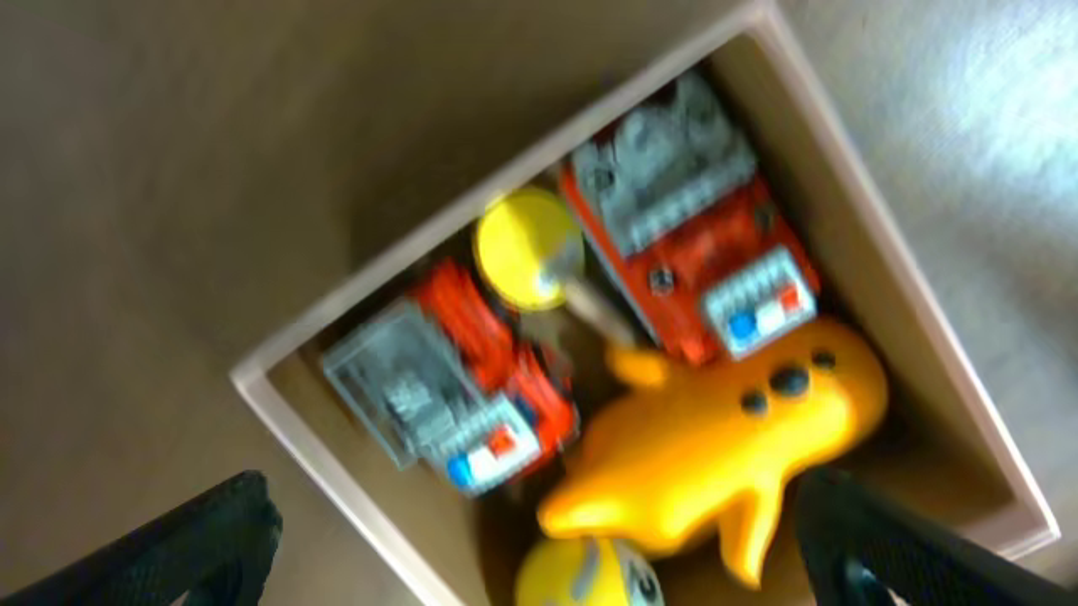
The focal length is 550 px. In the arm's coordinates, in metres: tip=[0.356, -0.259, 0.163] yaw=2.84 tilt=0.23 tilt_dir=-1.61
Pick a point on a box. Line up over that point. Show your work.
Box: at (940, 462)
Going straight down, the gripper lands at: (560, 304)
Offset right in the image ≈ 0.144 m
Offset up in the image ≈ -0.049 m
Image right, in the arm's axes = (cos(yaw), sin(yaw)) = (cos(2.84), sin(2.84)) = (-0.955, 0.297)
Image up, in the arm's axes = (-sin(yaw), cos(yaw)) = (-0.297, -0.955)
Move = offset right × image right + offset up × image up = 0.144 × (-0.955, 0.297) + (-0.049) × (-0.297, -0.955) = (-0.123, 0.090) m
Target = tip + move = (0.356, -0.259) + (-0.123, 0.090) = (0.233, -0.169) m
Distance to move = √((-0.123)² + 0.090²) = 0.152 m
Lined up to begin with (within 0.02 m)? 0.152 ≥ 0.02, so no
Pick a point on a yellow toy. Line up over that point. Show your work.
Yellow toy: at (585, 571)
Going straight down, the gripper lands at: (560, 304)
Offset right in the image ≈ 0.012 m
Offset up in the image ≈ -0.096 m
Image right, in the arm's axes = (cos(yaw), sin(yaw)) = (cos(2.84), sin(2.84)) = (-0.955, 0.297)
Image up, in the arm's axes = (-sin(yaw), cos(yaw)) = (-0.297, -0.955)
Move = offset right × image right + offset up × image up = 0.012 × (-0.955, 0.297) + (-0.096) × (-0.297, -0.955) = (0.017, 0.095) m
Target = tip + move = (0.356, -0.259) + (0.017, 0.095) = (0.373, -0.164) m
Distance to move = √(0.017² + 0.095²) = 0.097 m
Lined up to begin with (within 0.02 m)? 0.097 ≥ 0.02, so no
